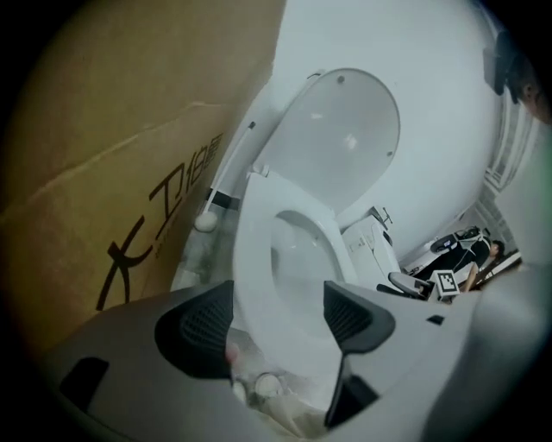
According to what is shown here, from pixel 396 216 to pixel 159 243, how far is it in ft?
4.663

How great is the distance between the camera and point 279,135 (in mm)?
265

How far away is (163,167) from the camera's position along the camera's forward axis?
0.276 ft

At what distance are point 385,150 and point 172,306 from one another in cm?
52.7

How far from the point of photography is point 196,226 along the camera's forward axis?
0.509 m

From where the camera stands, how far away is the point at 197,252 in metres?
0.481

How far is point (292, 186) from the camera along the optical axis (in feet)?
1.154

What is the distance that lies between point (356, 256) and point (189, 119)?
0.897m

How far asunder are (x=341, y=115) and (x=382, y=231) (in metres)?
0.753

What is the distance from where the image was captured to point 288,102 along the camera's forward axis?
0.377 metres

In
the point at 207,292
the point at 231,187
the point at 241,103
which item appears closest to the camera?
the point at 207,292

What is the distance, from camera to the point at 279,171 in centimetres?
32.9

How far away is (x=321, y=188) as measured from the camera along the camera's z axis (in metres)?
0.379

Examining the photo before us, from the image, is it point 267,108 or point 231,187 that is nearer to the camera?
point 267,108

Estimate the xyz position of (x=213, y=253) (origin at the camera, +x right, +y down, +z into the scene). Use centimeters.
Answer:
(-27.9, 14.4, 52.5)

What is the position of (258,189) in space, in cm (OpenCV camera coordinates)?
(-4.1, -6.6, 27.1)

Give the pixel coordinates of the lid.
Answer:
(345, 130)

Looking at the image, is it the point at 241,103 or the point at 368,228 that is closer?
the point at 241,103
